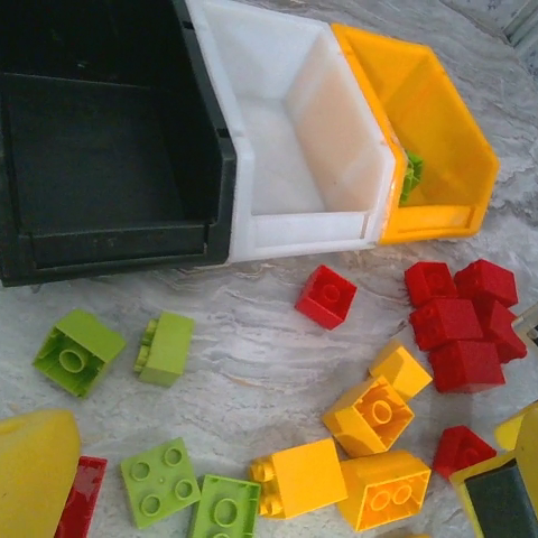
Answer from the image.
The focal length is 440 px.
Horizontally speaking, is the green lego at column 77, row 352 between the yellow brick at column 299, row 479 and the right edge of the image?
No.
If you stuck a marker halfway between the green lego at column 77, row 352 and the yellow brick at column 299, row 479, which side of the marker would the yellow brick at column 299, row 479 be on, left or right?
Right.
